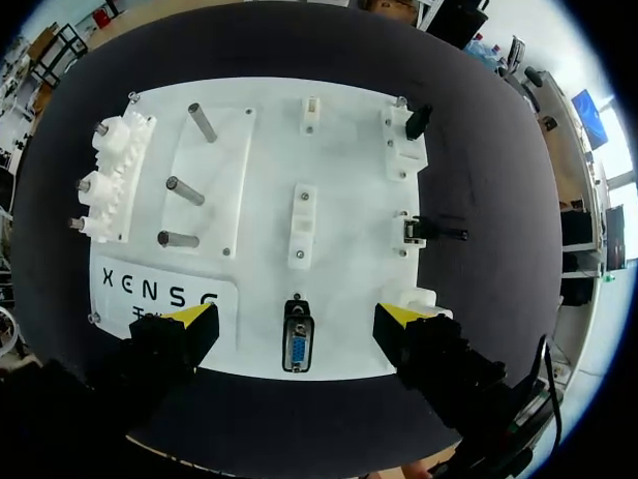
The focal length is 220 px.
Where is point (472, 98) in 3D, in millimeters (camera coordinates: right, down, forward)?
(223, -195, 205)

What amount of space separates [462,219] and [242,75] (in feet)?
0.85

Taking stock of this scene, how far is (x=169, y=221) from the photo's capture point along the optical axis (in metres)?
0.13

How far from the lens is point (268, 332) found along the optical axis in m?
0.14

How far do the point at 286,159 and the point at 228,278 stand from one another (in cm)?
9.7

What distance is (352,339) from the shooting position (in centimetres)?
15.4

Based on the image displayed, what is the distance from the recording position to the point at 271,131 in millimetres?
153

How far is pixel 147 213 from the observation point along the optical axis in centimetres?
13.4

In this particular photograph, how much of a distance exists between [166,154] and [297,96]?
122 mm

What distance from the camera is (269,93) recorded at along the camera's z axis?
15.5 cm

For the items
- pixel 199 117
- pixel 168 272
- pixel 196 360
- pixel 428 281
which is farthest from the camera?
pixel 428 281

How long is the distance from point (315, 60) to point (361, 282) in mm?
221

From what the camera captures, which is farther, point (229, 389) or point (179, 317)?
point (229, 389)

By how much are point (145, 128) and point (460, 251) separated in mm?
313

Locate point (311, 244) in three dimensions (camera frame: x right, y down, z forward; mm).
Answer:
(-5, 4, 151)

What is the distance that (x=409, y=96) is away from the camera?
0.18 metres

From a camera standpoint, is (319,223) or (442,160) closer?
(319,223)

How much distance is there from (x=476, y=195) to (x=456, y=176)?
34 mm

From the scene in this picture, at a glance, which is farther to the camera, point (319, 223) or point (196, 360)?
point (319, 223)

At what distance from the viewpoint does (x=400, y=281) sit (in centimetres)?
16.1

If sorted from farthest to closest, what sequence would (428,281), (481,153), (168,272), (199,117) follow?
1. (481,153)
2. (428,281)
3. (168,272)
4. (199,117)

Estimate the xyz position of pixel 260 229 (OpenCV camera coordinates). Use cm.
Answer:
(-4.1, -0.7, 14.8)

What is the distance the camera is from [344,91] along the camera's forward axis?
0.542 ft
